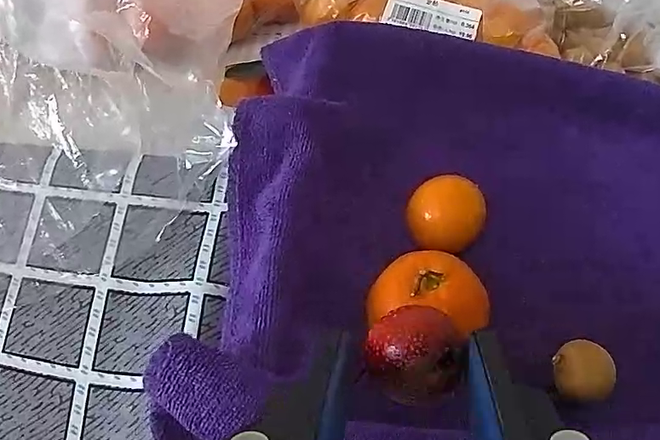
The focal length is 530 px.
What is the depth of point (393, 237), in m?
0.214
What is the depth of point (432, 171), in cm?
24.7
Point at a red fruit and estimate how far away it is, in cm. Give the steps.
Location: (412, 349)
Edge pixels: (386, 315), (446, 392)
Size in pixels = √((446 − 386)² + (392 − 315)²) = 98 px
Real size ≈ 2.4 cm
Depth = focal length × real size / size in pixels = 530 × 2.4 / 98 = 13.0 cm
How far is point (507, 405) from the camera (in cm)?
8.6
